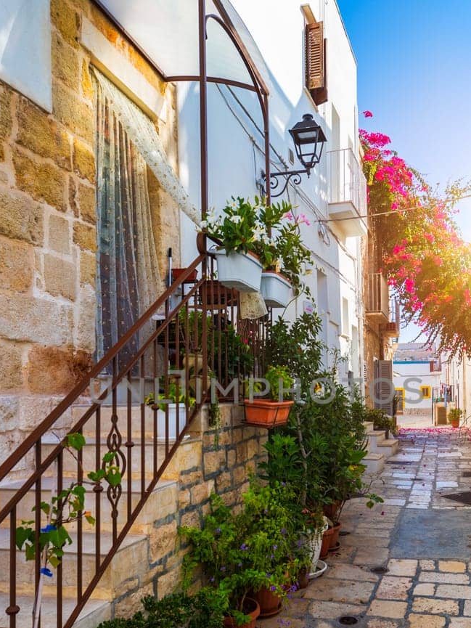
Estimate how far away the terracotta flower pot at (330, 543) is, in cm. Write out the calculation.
Edges: (340, 524), (320, 558)
Actual size ≈ 35.5 cm
Apparent size = √((340 − 320)² + (558 − 524)²) = 39 px
Focal length ≈ 590 px
Depth = focal length × actual size / apparent size = 590 × 35.5 / 39 = 537.1 cm
